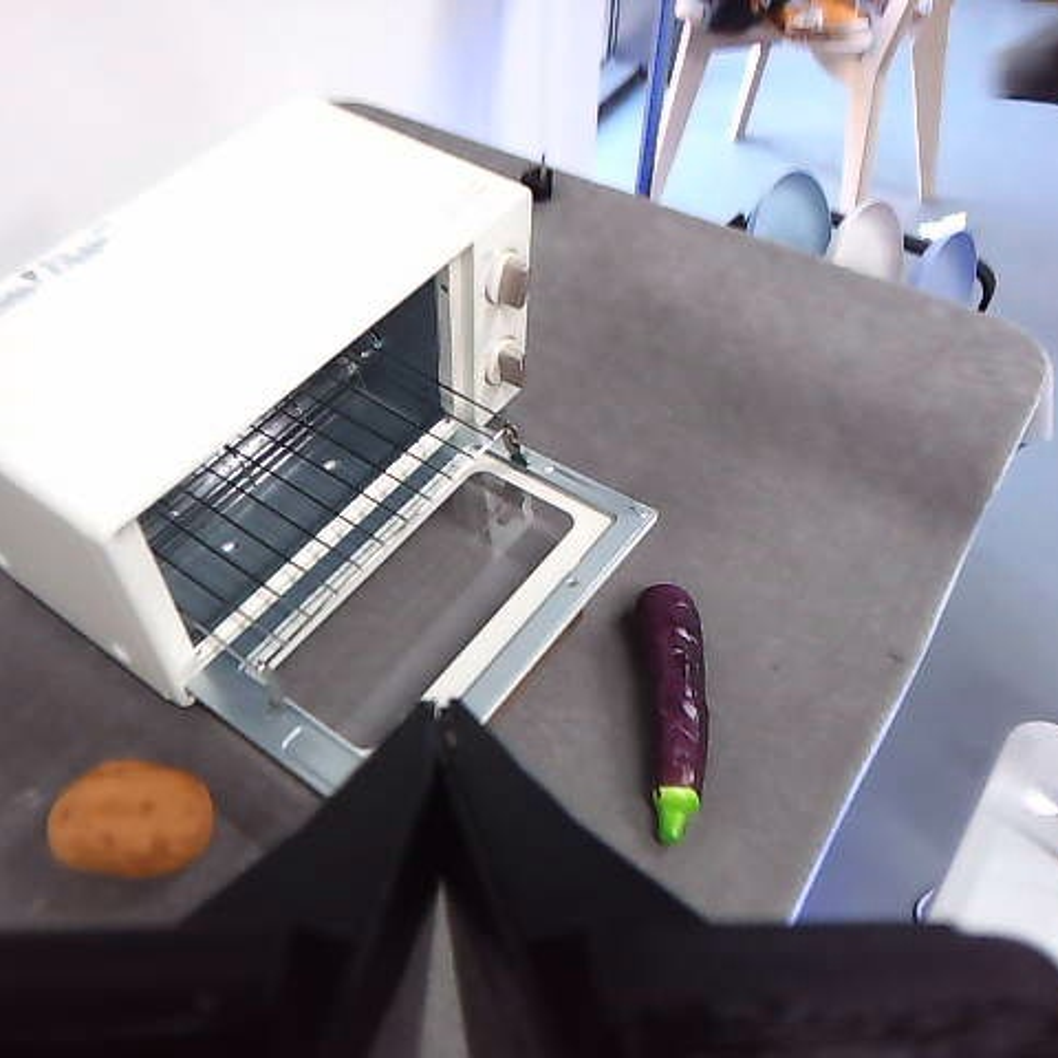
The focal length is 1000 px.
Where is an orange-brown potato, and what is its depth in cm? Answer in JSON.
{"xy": [131, 821], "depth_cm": 55.2}
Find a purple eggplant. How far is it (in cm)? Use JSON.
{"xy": [671, 704], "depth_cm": 60.5}
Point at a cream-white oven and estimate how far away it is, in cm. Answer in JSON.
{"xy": [192, 353], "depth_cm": 55.2}
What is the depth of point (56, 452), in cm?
51.1
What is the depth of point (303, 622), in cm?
64.6
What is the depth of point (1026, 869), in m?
0.569
